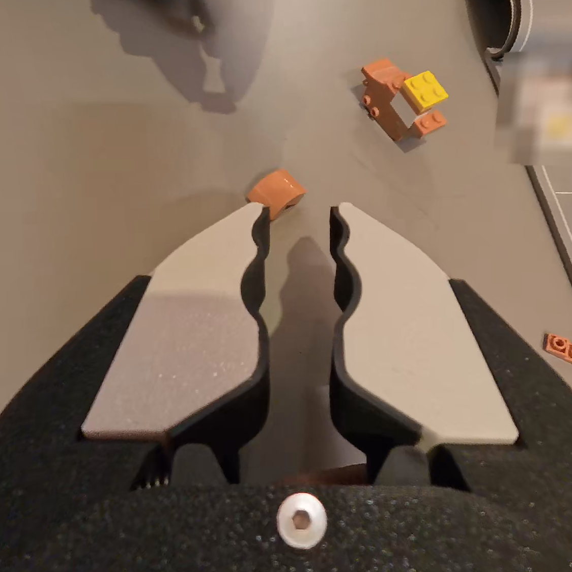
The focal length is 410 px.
Which one is farther, camera-wise: pixel column 321, row 551 or pixel column 329, row 183? Pixel column 329, row 183
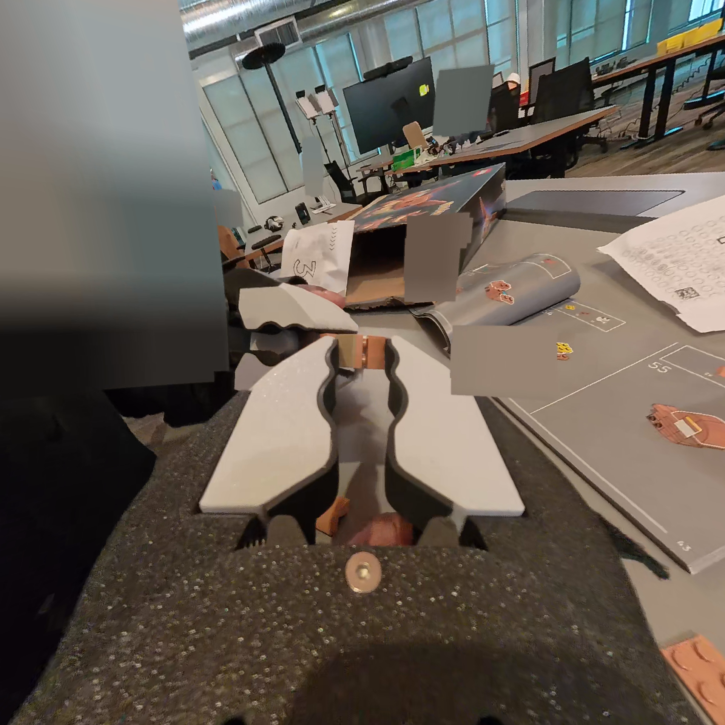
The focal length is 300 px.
Which one is farther, camera-wise: pixel column 554, row 258 or the white paper bag near column 320, row 255? The white paper bag near column 320, row 255
